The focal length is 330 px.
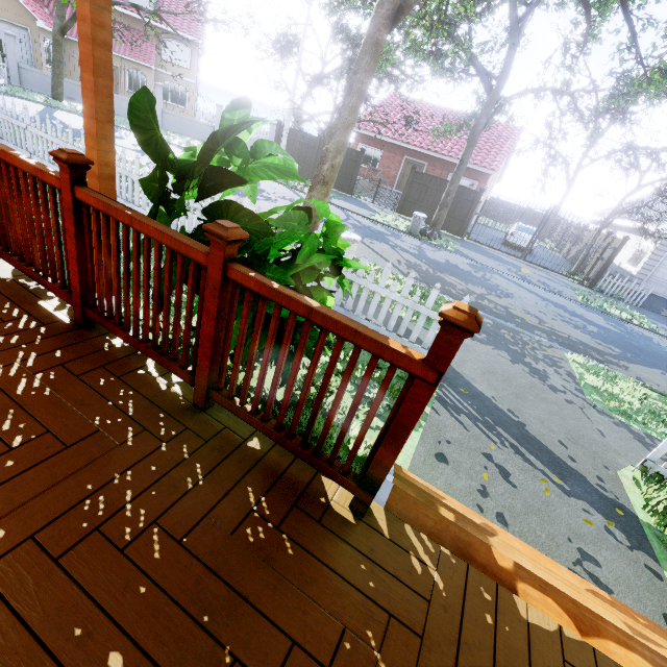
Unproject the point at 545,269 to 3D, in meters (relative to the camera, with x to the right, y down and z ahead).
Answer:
(11.15, -3.37, 17.53)

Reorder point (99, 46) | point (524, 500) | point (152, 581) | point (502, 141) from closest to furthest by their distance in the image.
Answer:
point (152, 581)
point (99, 46)
point (524, 500)
point (502, 141)

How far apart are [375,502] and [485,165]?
24.1m

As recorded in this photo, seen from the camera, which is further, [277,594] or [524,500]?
[524,500]

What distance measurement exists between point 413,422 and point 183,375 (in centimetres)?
133

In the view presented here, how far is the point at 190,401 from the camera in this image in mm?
1993

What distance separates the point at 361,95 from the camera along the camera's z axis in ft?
23.5

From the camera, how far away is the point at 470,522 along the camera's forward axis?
2252mm

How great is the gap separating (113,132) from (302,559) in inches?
142

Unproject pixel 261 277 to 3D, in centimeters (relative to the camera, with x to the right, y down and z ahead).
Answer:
(-32, -25, 149)

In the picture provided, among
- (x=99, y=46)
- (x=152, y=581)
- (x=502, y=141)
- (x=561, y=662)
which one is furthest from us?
(x=502, y=141)

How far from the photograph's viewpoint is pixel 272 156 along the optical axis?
9.62ft

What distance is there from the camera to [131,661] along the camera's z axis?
1044 millimetres

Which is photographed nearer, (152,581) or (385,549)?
(152,581)

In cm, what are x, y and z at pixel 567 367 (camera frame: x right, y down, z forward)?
(478, 69, 682)

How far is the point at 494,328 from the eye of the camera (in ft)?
25.0

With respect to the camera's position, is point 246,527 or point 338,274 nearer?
point 246,527

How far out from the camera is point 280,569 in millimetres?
1378

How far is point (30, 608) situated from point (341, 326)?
1.39m

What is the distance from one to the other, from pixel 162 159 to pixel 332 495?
2.11 metres

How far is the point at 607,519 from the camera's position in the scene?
330 centimetres

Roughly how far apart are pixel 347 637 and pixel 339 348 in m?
1.09

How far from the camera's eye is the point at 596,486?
12.2 feet
